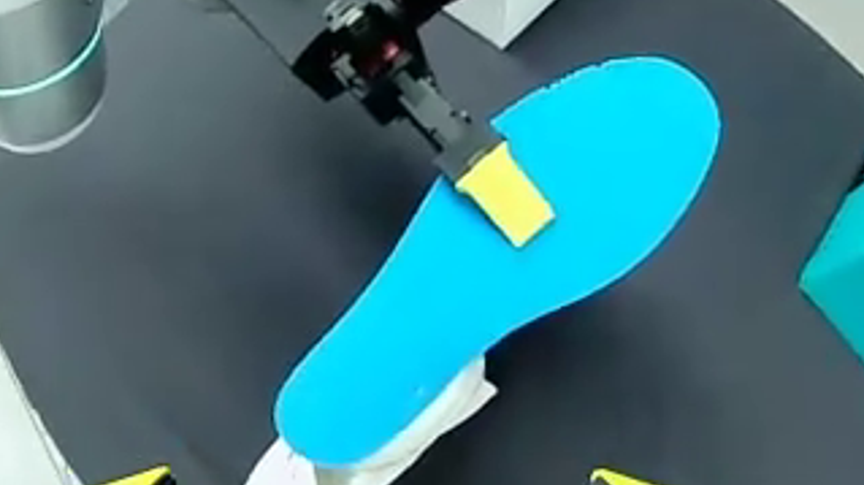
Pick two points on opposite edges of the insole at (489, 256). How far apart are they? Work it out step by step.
True size: about 7.3 cm
Edges: (437, 182), (535, 321)
Size in the image = sqrt((535 - 437)^2 + (321 - 182)^2) = 170 px
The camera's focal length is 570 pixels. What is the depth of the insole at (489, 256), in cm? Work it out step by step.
Distance from the camera = focal length * true size / size in the image = 570 * 7.3 / 170 = 24.5 cm
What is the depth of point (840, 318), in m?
0.421
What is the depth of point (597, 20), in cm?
55.3
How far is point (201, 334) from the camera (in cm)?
56.9
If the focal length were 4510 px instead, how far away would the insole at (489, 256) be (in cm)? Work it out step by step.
Distance from the camera = focal length * true size / size in the image = 4510 * 7.3 / 170 = 193.7 cm
